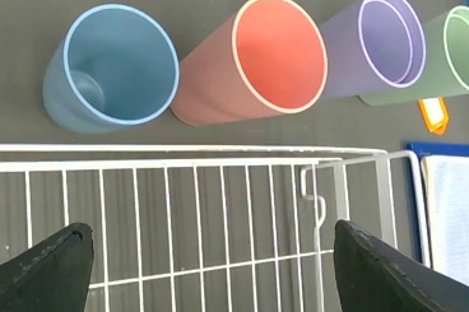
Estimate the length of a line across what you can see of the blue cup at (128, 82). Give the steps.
Real size ≈ 7.7 cm
Edges: (59, 47), (169, 103)
Size in pixels = √((169 - 59)² + (103 - 47)²) = 123 px
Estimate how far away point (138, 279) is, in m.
0.410
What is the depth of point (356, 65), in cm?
41.7
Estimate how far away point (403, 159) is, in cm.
61.0
